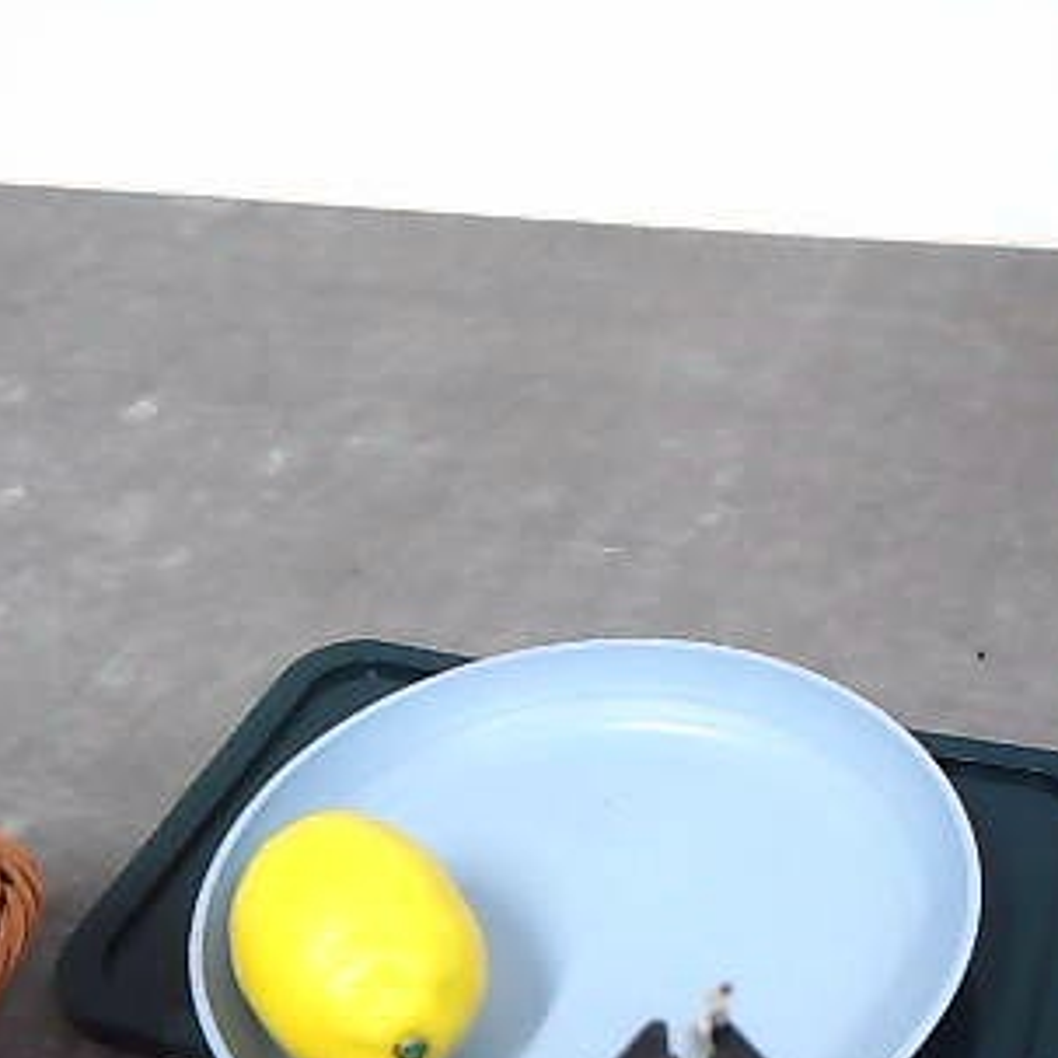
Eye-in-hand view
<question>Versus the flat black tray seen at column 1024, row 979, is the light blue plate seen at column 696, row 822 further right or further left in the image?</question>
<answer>left</answer>
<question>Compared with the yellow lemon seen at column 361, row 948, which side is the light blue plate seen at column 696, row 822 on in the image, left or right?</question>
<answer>right</answer>
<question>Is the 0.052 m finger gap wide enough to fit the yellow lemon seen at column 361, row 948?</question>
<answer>nope</answer>
